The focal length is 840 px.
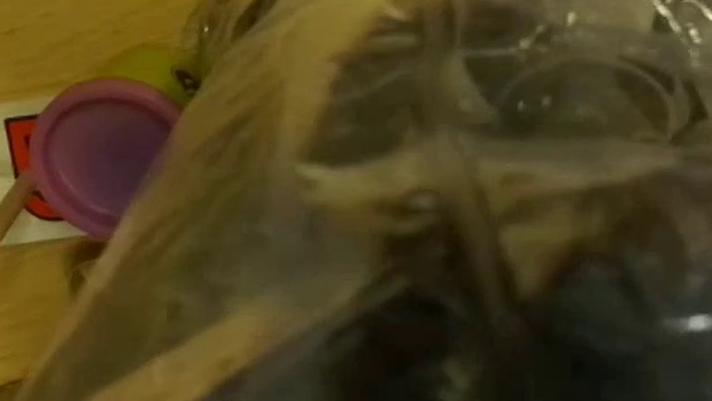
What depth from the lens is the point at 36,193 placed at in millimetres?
304

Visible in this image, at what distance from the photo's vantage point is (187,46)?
0.279 meters

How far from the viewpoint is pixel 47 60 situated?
0.945 ft

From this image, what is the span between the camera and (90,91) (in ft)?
0.766
